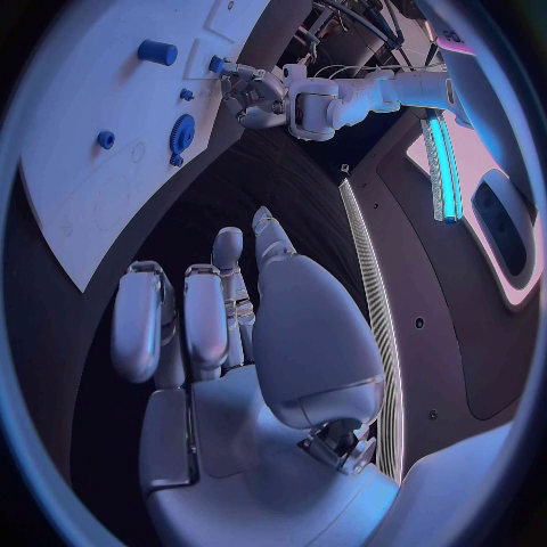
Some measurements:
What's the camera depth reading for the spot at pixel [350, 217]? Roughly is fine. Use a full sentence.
The z-distance from the camera to the spot at pixel [350, 217] is 7 ft.
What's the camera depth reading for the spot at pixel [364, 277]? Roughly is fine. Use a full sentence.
The z-distance from the camera to the spot at pixel [364, 277] is 5 ft.
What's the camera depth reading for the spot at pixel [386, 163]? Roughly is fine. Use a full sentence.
The z-distance from the camera to the spot at pixel [386, 163] is 6 ft.
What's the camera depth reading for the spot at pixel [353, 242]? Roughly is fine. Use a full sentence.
The z-distance from the camera to the spot at pixel [353, 242] is 6 ft.
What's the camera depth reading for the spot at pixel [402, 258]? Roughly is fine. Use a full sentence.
The z-distance from the camera to the spot at pixel [402, 258] is 4 ft.
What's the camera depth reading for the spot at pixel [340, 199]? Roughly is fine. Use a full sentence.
The z-distance from the camera to the spot at pixel [340, 199] is 8 ft.
